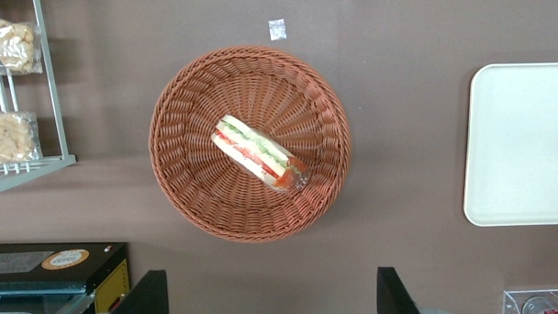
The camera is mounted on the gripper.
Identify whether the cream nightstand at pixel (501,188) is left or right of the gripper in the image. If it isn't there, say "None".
None
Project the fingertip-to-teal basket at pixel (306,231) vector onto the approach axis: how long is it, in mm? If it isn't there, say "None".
None
